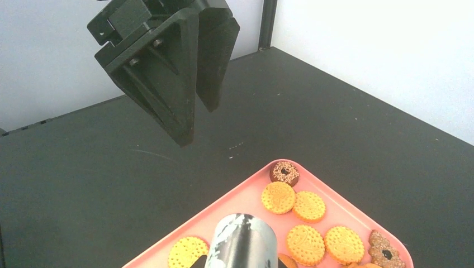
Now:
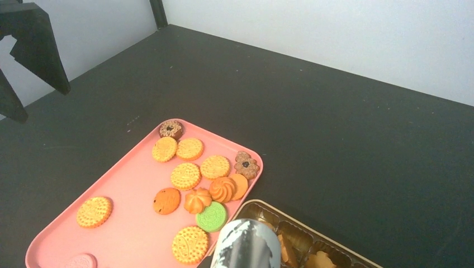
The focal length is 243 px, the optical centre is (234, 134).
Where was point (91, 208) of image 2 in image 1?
[188, 252]
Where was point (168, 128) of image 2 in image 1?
[283, 170]
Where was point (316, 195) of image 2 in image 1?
out of view
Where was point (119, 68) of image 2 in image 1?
hidden
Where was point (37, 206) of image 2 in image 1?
[122, 223]
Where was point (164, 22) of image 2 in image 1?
[268, 43]
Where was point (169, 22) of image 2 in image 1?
[272, 44]
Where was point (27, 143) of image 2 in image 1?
[120, 139]
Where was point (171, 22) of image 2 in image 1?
[275, 44]
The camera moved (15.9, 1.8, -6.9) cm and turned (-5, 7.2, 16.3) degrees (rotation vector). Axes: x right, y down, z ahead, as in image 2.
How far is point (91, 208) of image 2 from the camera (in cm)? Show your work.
Same point in image 1: (188, 252)
Lens distortion: small
Corrected for the turn = (188, 252) rotated by (5, -7.2, -16.3) degrees = (190, 242)
Parallax in x = 190 − 91 = 99 px
Pixels from centre = 190 − 234 = -44 px
Depth = (focal length × move right − pixels from centre × move ahead) / parallax = (243 × 15.9 − (-44) × (-6.9)) / 99 = (3863.7 − 303.6) / 99 = 3560.1 / 99 = 36.0 cm
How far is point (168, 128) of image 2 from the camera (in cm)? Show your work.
Same point in image 1: (283, 170)
Lens distortion: small
Corrected for the turn = (283, 170) rotated by (5, -7.2, -16.3) degrees = (257, 138)
Parallax in x = 257 − 168 = 89 px
Pixels from centre = 257 − 234 = 23 px
Depth = (focal length × move right − pixels from centre × move ahead) / parallax = (243 × 15.9 − 23 × (-6.9)) / 89 = (3863.7 − (-158.7)) / 89 = 4022.4 / 89 = 45.2 cm
